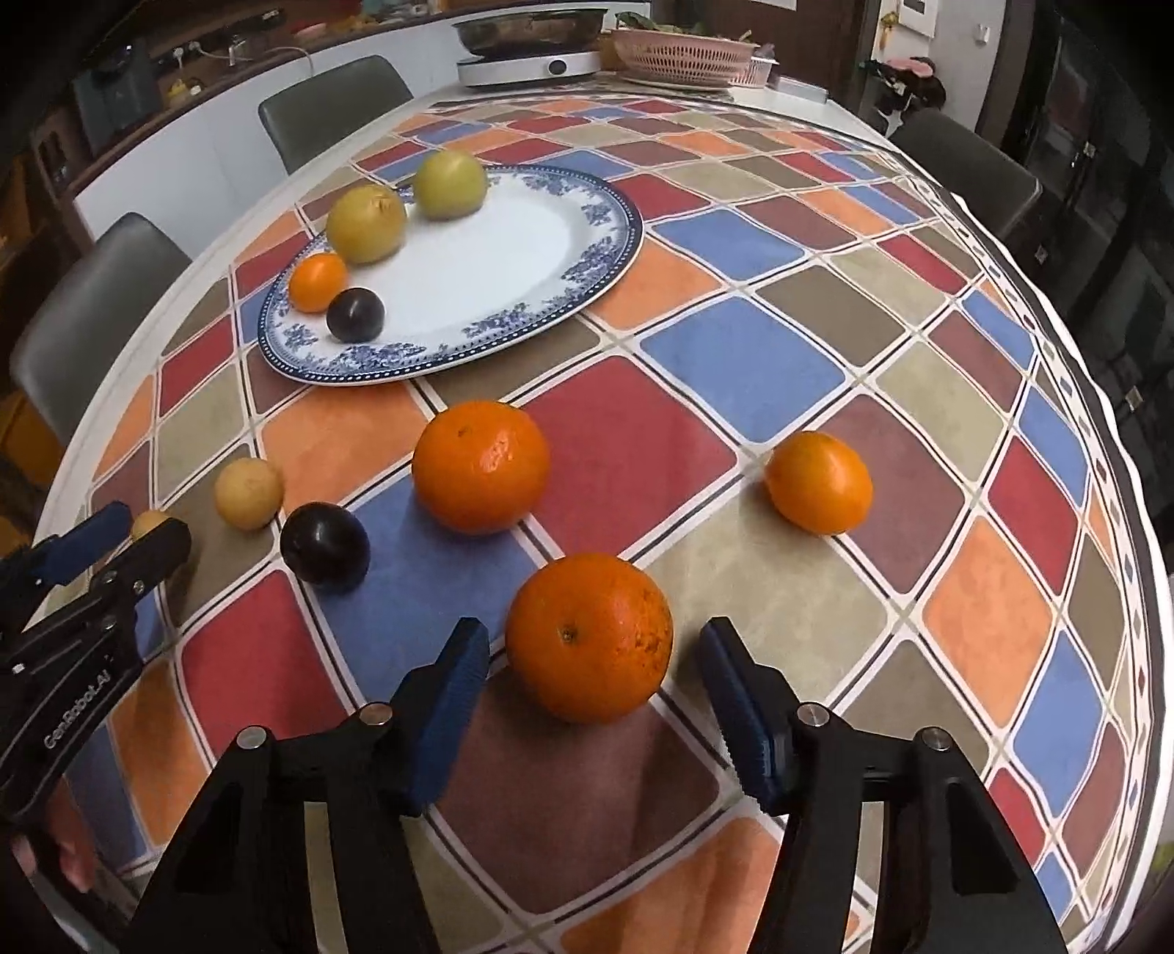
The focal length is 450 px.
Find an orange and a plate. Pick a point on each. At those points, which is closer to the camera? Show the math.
Orange: pixel (588, 624), depth ~ 9.3 cm
Plate: pixel (478, 282), depth ~ 19.4 cm
Depths: 9.3 < 19.4
Closer to the camera: orange
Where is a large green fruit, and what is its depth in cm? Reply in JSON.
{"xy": [368, 220], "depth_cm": 18.3}
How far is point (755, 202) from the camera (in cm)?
24.7
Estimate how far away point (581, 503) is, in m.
0.143
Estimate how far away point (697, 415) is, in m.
0.158
